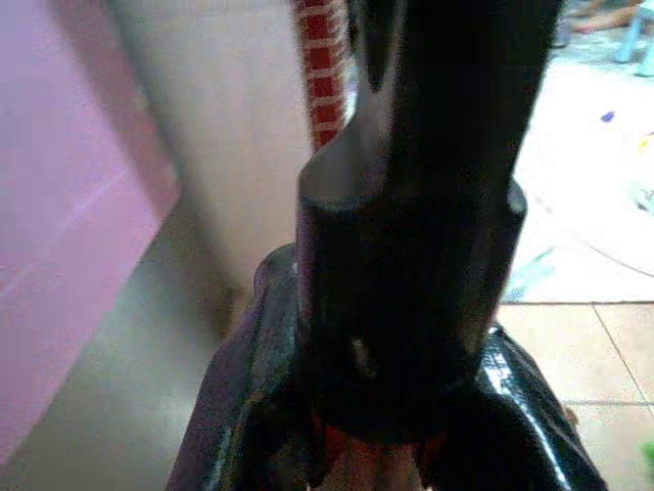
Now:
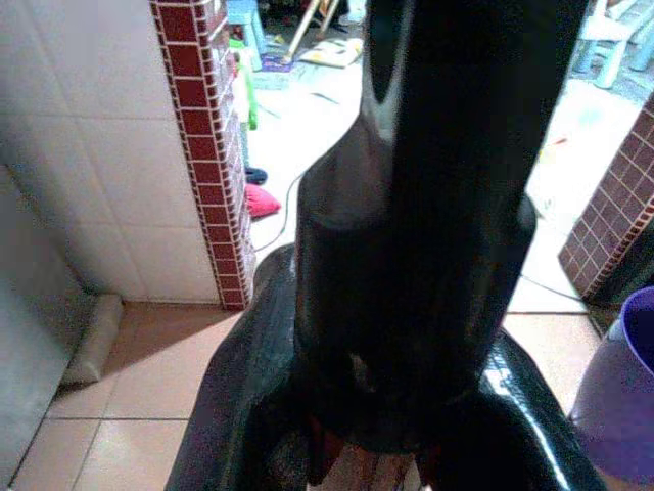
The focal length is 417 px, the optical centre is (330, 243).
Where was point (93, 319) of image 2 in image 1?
[233, 313]
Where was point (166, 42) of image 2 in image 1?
[309, 75]
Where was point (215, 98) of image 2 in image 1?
[342, 118]
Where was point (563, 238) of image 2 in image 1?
out of view
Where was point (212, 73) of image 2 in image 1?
[340, 97]
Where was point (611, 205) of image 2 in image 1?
out of view
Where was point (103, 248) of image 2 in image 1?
[240, 252]
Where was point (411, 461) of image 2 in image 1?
on the gripper
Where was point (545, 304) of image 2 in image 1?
out of view
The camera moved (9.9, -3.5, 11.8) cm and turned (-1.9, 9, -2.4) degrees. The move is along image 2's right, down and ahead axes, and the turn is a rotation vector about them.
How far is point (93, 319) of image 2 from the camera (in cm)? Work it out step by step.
Same point in image 1: (233, 313)
Lens distortion: small
Corrected for the turn = (233, 313) rotated by (1.9, -9, 2.4) degrees = (159, 296)
Shift in x = 159 - 93 = 66 px
Pixels from centre = 159 - 330 = -171 px
Depth = (focal length * move right - pixels from centre * move ahead) / shift = (417 * 9.9 - (-171) * 11.8) / 66 = (4128.3 - (-2017.8)) / 66 = 6146.1 / 66 = 93.1 cm
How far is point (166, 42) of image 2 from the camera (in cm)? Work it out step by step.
Same point in image 1: (309, 75)
Lens distortion: small
Corrected for the turn = (309, 75) rotated by (1.9, -9, 2.4) degrees = (249, 53)
Shift in x = 249 - 166 = 83 px
Pixels from centre = 249 - 330 = -81 px
Depth = (focal length * move right - pixels from centre * move ahead) / shift = (417 * 9.9 - (-81) * 11.8) / 83 = (4128.3 - (-955.8)) / 83 = 5084.1 / 83 = 61.3 cm
